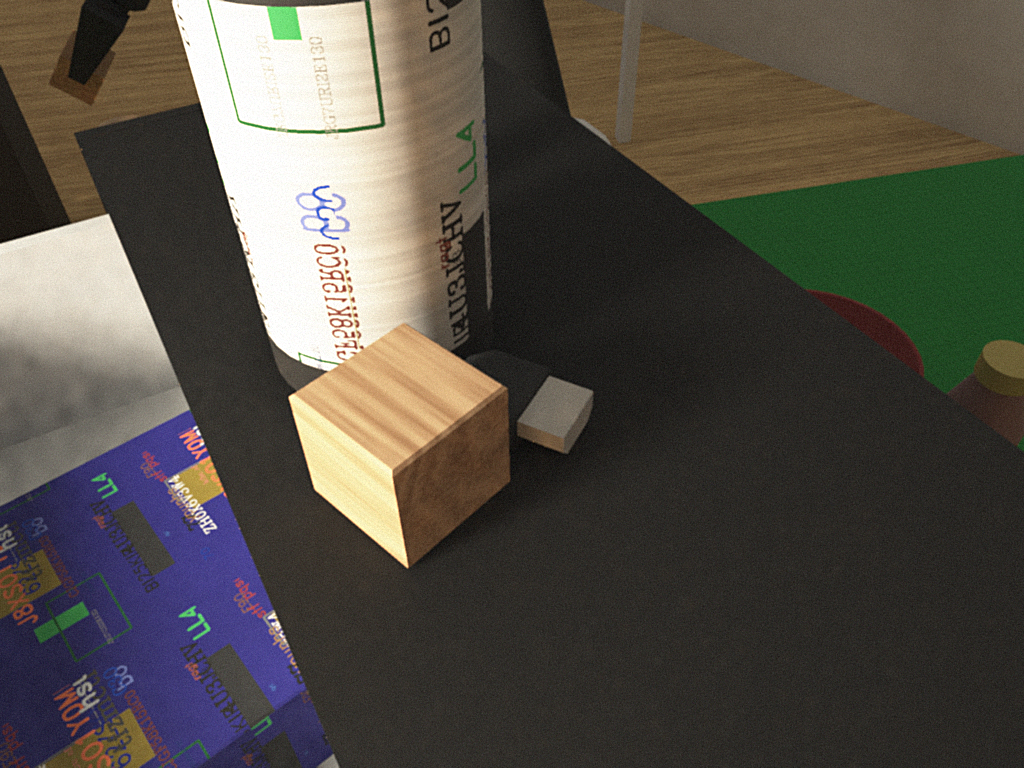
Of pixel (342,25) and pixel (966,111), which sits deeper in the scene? pixel (966,111)
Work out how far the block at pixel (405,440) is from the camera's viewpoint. 18.2 centimetres
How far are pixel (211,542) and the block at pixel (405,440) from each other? 15.5 centimetres
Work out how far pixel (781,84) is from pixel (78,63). 273.3 centimetres
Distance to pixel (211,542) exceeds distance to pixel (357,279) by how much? 9.9 centimetres
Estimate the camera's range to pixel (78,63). 76.8 centimetres
